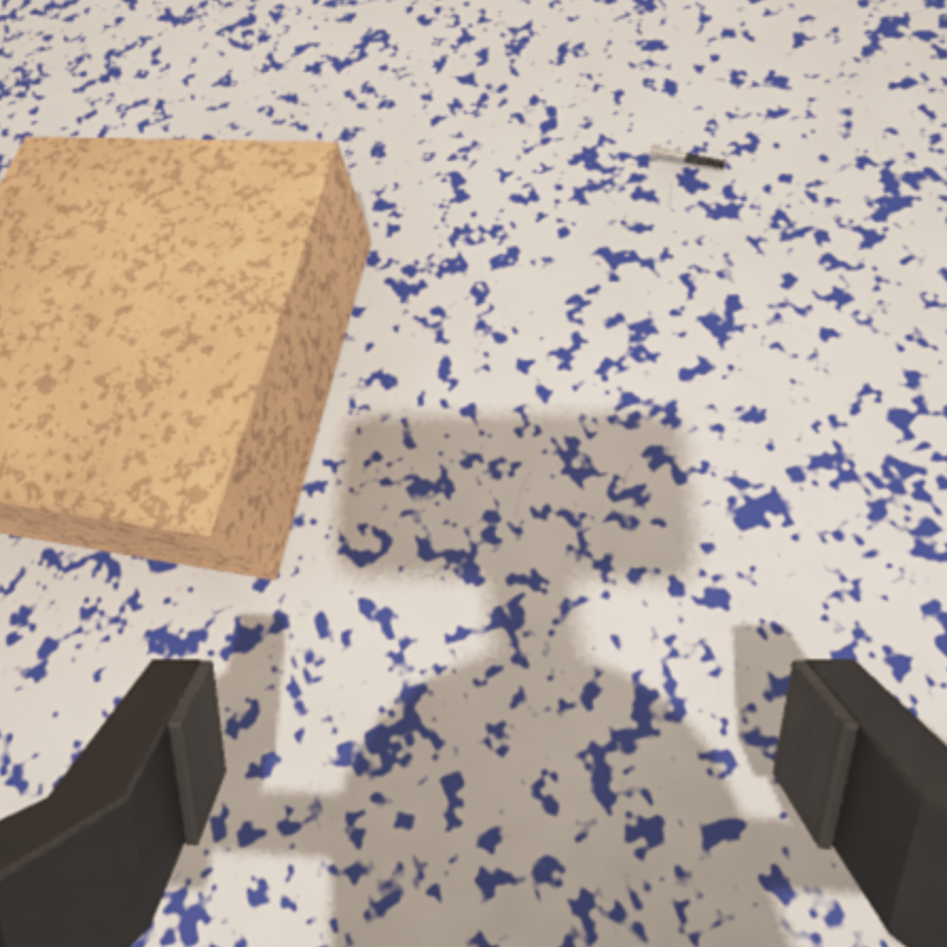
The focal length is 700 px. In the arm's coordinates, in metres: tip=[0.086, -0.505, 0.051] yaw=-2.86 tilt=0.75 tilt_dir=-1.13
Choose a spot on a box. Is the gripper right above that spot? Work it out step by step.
Box: at (132, 350)
Where the gripper would land if lowered vertically: (510, 726)
Error right in the image ≈ -0.078 m
Error up in the image ≈ 0.077 m
Image right, in the arm's axes = (cos(yaw), sin(yaw)) = (cos(-2.86), sin(-2.86)) = (-0.961, -0.278)
Image up, in the arm's axes = (-sin(yaw), cos(yaw)) = (0.278, -0.961)
Move = error right × image right + error up × image up = -0.078 × (-0.961, -0.278) + 0.077 × (0.278, -0.961) = (0.096, -0.052) m
Goal = tip + move = (0.086, -0.505) + (0.096, -0.052) = (0.182, -0.557) m
Length of the move = √(0.096² + (-0.052)²) = 0.109 m
Lined up (within 0.02 m)? 0.109 ≥ 0.02, so no
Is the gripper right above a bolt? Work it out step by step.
Bolt: at (683, 157)
Where the gripper would land if lowered vertically: (510, 726)
Error right in the image ≈ 0.055 m
Error up in the image ≈ 0.147 m
Image right, in the arm's axes = (cos(yaw), sin(yaw)) = (cos(-2.86), sin(-2.86)) = (-0.961, -0.278)
Image up, in the arm's axes = (-sin(yaw), cos(yaw)) = (0.278, -0.961)
Move = error right × image right + error up × image up = 0.055 × (-0.961, -0.278) + 0.147 × (0.278, -0.961) = (-0.012, -0.157) m
Goal = tip + move = (0.086, -0.505) + (-0.012, -0.157) = (0.074, -0.662) m
Length of the move = √((-0.012)² + (-0.157)²) = 0.157 m
Lined up (within 0.02 m)? 0.157 ≥ 0.02, so no
